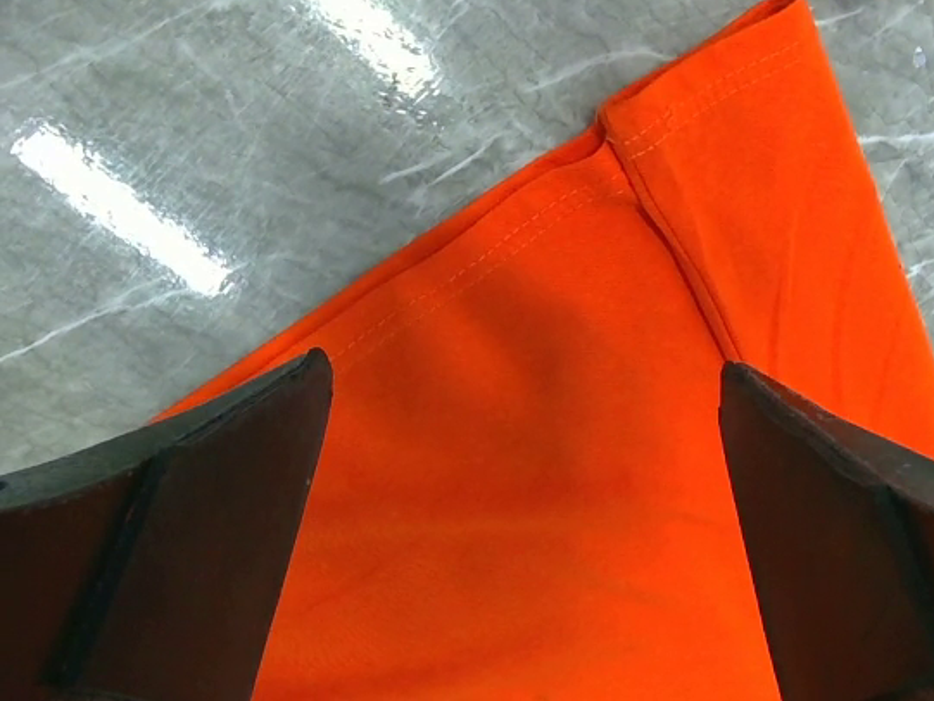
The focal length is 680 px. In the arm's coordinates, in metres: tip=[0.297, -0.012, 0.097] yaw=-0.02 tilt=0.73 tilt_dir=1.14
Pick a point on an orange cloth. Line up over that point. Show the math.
Orange cloth: at (520, 534)
Where the gripper would land: (451, 294)
Offset right in the image: about 0.025 m
Offset up in the image: about -0.096 m
Image right, in the arm's axes = (cos(yaw), sin(yaw)) = (cos(-0.02), sin(-0.02)) = (1.000, -0.020)
Image up, in the arm's axes = (-sin(yaw), cos(yaw)) = (0.020, 1.000)
Move = offset right * image right + offset up * image up = 0.025 * (1.000, -0.020) + (-0.096) * (0.020, 1.000) = (0.023, -0.097) m
Target = tip + move = (0.297, -0.012) + (0.023, -0.097) = (0.320, -0.109) m
Distance to move = sqrt(0.023^2 + (-0.097)^2) = 0.100 m
Lined up before moving (within 0.02 m)? 0.100 >= 0.02, so no
